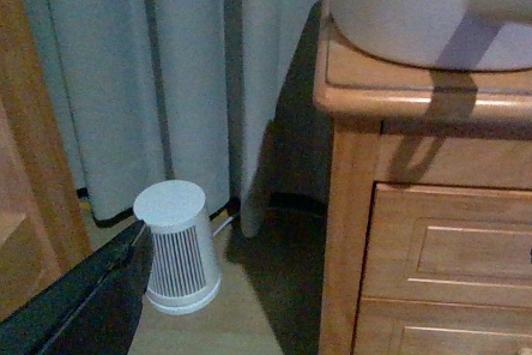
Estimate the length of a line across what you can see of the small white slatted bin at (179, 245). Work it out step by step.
Physical span ≈ 21.8 cm
Edge pixels: (167, 182), (188, 312)
Span in pixels = √((188 - 167)² + (312 - 182)²) = 132 px
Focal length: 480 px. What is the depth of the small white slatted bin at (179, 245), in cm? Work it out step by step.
Distance from the camera = focal length · physical span / span in pixels = 480 · 21.8 / 132 = 79.3 cm
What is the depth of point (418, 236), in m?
0.43
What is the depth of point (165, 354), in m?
0.71
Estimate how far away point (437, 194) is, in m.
0.40
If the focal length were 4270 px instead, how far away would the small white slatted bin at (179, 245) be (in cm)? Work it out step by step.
Distance from the camera = focal length · physical span / span in pixels = 4270 · 21.8 / 132 = 705.2 cm
